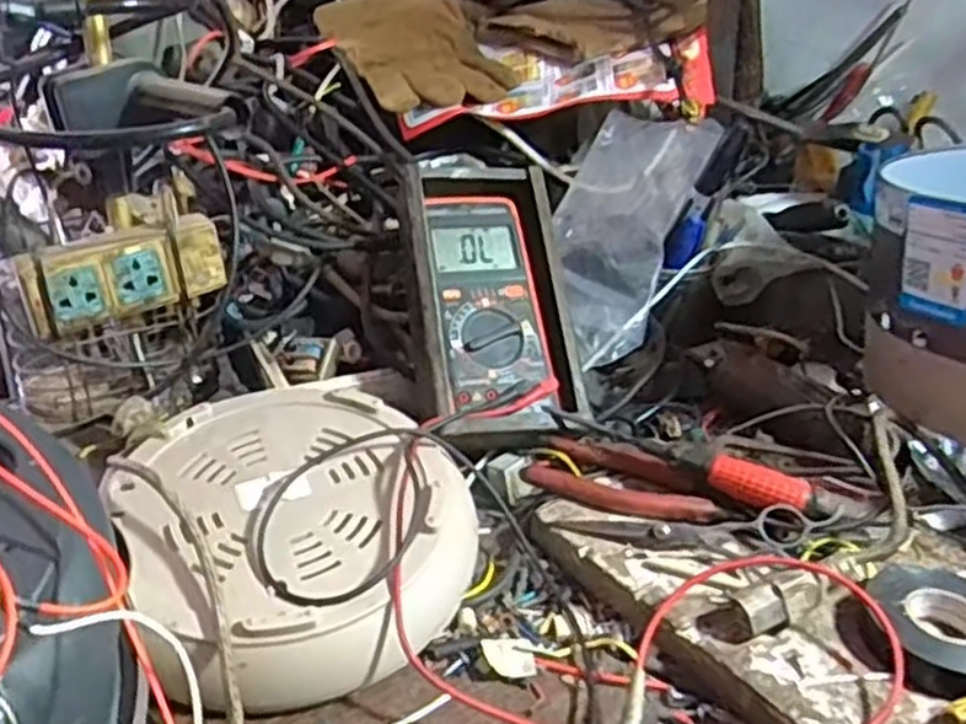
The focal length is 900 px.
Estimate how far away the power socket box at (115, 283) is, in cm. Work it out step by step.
Opposite edges: (12, 301), (222, 244)
Real size ≈ 15.0 cm
Size in pixels = √((222 - 12)² + (301 - 244)²) = 218 px
Distance = focal length × real size / size in pixels = 900 × 15.0 / 218 = 61.9 cm
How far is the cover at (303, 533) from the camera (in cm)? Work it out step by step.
Opposite edges: (118, 533), (480, 533)
Real size ≈ 21.3 cm
Size in pixels = 480 - 118 = 362 px
Distance = focal length × real size / size in pixels = 900 × 21.3 / 362 = 53.0 cm
